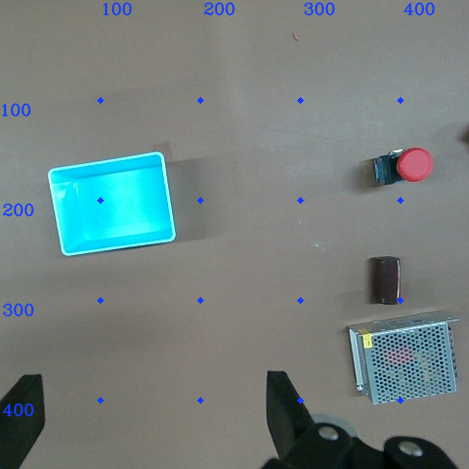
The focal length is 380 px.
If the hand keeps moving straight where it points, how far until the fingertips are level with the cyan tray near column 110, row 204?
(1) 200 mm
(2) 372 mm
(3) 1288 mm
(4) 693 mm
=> 2
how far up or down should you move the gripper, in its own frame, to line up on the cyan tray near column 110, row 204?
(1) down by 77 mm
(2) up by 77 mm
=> 2
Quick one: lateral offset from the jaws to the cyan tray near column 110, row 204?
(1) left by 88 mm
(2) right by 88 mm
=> 1
